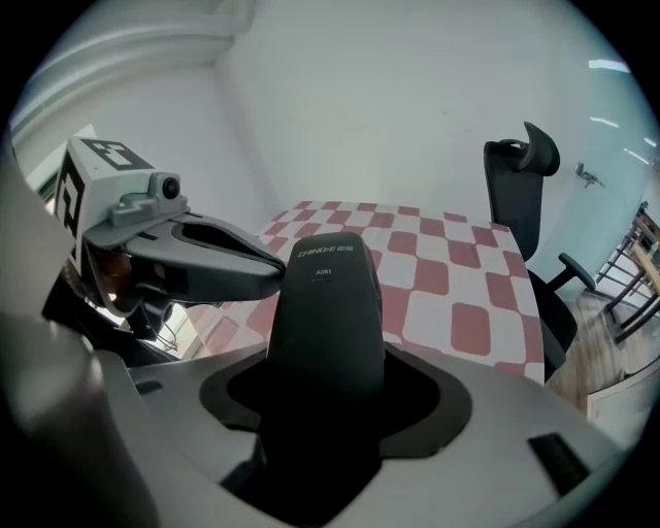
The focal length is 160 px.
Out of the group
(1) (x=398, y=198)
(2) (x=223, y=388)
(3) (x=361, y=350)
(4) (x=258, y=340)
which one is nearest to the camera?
(2) (x=223, y=388)

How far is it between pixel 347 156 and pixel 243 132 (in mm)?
932

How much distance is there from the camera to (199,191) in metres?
0.909

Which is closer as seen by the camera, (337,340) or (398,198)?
(337,340)

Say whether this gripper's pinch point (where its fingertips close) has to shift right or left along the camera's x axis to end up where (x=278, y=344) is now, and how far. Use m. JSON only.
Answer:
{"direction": "left", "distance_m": 0.026}

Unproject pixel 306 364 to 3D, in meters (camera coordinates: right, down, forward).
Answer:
(-0.014, 0.055, 0.077)

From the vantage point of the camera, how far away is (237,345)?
0.241 meters

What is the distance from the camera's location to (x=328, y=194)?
3.764 ft

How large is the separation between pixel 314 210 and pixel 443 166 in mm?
790

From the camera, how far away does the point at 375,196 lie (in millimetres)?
1002

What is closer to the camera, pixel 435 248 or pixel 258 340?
pixel 258 340

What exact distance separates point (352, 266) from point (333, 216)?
1.393 ft

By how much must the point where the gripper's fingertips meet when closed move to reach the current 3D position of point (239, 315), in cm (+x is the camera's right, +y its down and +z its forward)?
(-18.3, 5.2, 18.3)

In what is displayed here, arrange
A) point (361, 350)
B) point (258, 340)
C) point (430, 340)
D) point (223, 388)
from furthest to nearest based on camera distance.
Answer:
1. point (258, 340)
2. point (430, 340)
3. point (361, 350)
4. point (223, 388)

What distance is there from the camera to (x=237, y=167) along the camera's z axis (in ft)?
3.686

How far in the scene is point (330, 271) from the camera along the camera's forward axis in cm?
10.3

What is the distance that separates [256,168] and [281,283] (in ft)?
5.157

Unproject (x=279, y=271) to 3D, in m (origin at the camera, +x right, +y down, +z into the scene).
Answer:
(-0.035, 0.005, 0.105)

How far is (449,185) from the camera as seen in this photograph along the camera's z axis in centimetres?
73.2

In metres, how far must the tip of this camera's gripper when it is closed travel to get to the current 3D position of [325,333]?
0.026

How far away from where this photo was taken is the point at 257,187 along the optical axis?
1.358 metres

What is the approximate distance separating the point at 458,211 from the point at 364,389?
1151 mm

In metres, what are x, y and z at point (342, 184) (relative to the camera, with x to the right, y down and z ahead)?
(0.082, -0.575, 1.038)

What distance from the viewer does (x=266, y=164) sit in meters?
1.151

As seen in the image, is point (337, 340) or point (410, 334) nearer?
point (337, 340)

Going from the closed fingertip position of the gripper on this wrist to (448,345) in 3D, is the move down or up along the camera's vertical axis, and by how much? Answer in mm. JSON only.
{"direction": "down", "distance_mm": 63}

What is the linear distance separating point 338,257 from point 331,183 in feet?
3.705
